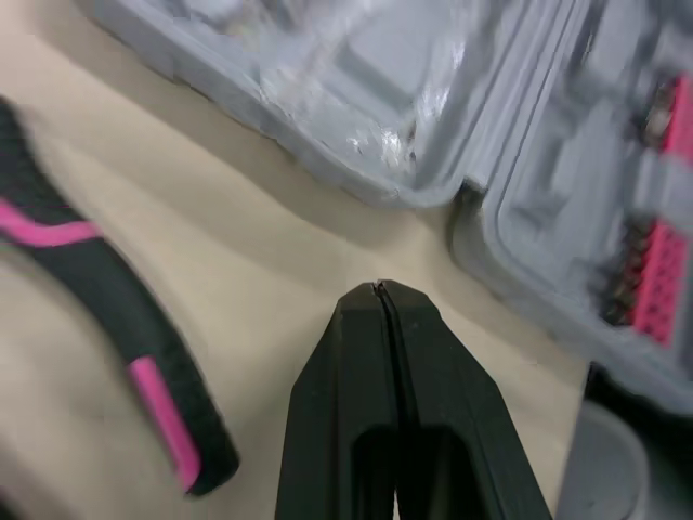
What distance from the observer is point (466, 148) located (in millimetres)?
125

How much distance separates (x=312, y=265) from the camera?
114 millimetres

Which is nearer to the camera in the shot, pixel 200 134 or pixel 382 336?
pixel 382 336

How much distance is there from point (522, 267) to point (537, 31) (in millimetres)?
94

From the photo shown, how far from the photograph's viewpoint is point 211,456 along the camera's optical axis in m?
0.088

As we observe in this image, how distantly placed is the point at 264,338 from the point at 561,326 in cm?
8.8

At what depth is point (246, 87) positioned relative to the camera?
10.2 centimetres

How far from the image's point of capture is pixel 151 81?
0.359 ft

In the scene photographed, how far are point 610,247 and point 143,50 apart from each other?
0.513 ft

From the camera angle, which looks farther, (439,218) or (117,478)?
(439,218)

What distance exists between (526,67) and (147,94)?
4.80 inches

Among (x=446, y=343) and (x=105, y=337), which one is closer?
(x=446, y=343)

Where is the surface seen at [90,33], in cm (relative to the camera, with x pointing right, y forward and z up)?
(-6.5, 10.7, 6.0)

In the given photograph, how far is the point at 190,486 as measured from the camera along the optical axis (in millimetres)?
85

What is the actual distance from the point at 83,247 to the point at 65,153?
30 millimetres

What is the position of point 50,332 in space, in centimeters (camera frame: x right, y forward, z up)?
(-6.4, 9.1, -1.4)

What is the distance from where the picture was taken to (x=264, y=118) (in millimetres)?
106

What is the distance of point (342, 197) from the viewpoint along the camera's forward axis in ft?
0.395

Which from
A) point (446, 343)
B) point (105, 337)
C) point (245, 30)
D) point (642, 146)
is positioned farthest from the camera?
point (642, 146)

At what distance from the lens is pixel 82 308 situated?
94mm

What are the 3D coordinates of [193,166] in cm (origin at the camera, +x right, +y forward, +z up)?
(-3.9, 11.0, 2.6)

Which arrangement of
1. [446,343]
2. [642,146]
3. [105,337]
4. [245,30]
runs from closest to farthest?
[446,343]
[105,337]
[245,30]
[642,146]

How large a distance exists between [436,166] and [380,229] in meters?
0.025
